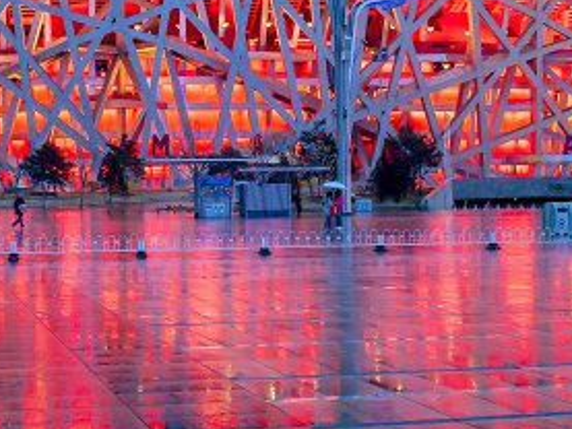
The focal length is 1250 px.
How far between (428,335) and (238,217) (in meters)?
33.2

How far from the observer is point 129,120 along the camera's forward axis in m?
70.4

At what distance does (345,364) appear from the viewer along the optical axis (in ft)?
34.4

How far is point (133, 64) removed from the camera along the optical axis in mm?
65264

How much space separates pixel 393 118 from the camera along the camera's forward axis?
7119 centimetres

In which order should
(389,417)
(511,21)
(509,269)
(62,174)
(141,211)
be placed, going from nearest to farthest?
(389,417) < (509,269) < (141,211) < (62,174) < (511,21)

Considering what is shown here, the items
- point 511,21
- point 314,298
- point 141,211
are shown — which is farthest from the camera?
point 511,21

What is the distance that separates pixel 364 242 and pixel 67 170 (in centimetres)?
3697

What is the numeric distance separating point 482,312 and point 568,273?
6.01 metres

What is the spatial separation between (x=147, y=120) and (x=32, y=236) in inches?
1345

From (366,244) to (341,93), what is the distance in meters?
4.03

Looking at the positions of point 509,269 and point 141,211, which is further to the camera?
point 141,211

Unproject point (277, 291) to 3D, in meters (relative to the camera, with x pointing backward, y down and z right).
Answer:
(-16.90, 1.04, -0.12)

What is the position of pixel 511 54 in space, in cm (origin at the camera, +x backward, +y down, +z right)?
(-6845, -866, 1208)

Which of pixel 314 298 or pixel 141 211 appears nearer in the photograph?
pixel 314 298

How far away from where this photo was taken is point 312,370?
1013 centimetres

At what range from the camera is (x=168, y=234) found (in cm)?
3215

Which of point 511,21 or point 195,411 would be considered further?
point 511,21

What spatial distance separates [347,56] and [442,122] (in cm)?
3984

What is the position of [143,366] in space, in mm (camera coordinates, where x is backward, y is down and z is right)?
(-10289, 1254, -1177)

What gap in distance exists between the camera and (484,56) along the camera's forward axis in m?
71.4

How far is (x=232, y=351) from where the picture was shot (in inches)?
440

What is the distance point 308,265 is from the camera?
21990 mm
